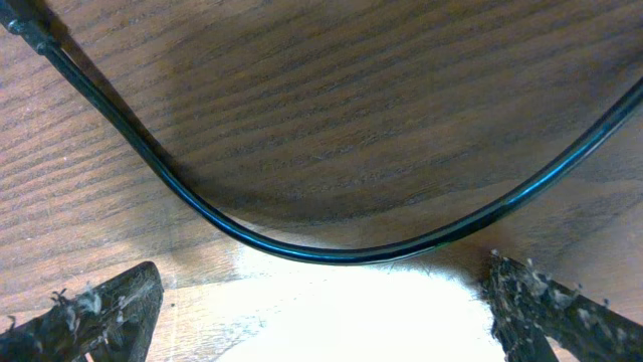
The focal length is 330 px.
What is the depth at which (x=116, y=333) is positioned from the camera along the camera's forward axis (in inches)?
2.92

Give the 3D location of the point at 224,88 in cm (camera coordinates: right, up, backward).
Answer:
(-2.6, 2.5, -9.1)

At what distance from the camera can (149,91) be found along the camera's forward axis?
94mm

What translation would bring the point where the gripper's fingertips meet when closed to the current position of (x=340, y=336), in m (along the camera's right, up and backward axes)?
(0.007, -0.017, -0.012)

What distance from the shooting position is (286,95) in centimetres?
8.9

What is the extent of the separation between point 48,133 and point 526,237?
14.7 cm

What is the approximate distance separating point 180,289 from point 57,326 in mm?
48

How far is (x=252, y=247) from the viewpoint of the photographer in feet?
0.331

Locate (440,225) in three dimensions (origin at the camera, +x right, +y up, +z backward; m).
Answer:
(0.035, -0.013, -0.093)

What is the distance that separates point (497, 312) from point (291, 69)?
8.7cm

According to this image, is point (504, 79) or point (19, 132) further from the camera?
point (19, 132)

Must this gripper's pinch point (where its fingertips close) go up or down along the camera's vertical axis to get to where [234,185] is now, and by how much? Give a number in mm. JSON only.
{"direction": "up", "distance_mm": 33}

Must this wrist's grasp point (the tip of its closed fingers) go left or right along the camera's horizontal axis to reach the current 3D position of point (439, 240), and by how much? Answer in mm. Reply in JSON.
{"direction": "right", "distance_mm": 34}

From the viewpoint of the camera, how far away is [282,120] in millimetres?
91

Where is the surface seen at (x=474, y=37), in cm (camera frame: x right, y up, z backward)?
(3.8, 3.5, -7.9)

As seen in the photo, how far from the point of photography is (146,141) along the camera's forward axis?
0.098 metres

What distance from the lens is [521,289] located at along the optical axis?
0.255 ft

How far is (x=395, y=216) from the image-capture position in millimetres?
94

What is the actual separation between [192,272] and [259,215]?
0.106 feet

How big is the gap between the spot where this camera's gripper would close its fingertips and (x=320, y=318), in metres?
0.015

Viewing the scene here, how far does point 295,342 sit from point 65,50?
0.377 ft

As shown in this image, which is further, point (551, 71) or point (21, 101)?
point (21, 101)

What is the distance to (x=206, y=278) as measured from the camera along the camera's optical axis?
0.354 feet

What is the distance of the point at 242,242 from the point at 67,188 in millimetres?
62
